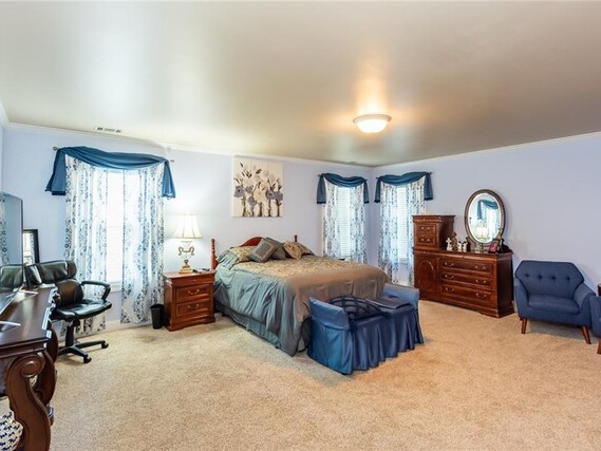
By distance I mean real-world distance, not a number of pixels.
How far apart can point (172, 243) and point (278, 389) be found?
9.57ft

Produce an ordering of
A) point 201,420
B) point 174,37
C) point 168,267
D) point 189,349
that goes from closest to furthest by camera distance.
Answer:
1. point 174,37
2. point 201,420
3. point 189,349
4. point 168,267

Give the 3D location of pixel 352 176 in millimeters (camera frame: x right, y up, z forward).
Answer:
(1074, 1003, 6917)

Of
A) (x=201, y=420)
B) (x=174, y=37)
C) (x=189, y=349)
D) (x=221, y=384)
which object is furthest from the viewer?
(x=189, y=349)

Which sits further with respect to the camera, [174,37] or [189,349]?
[189,349]

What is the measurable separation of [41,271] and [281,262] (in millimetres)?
2740

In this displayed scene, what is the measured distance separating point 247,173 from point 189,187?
0.97 metres

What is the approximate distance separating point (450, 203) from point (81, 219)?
18.3 ft

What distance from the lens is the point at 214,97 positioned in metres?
2.98

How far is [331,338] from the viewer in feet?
10.5

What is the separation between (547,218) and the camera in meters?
4.63

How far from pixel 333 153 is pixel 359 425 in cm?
415

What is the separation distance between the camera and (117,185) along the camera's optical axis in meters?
4.48

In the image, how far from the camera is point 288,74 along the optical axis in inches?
97.3

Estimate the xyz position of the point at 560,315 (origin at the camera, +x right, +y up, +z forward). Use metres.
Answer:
(3.02, -1.04, 3.81)

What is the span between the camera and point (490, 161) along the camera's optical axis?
5.27m

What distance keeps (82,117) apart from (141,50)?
6.27 ft

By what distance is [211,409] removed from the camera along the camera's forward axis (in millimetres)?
2567

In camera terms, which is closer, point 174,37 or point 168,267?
point 174,37

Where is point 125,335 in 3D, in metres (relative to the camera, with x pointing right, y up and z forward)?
(-2.16, -1.35, 4.23)

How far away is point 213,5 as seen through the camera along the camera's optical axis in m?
1.69

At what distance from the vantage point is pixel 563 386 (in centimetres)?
275

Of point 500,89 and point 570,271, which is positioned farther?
point 570,271
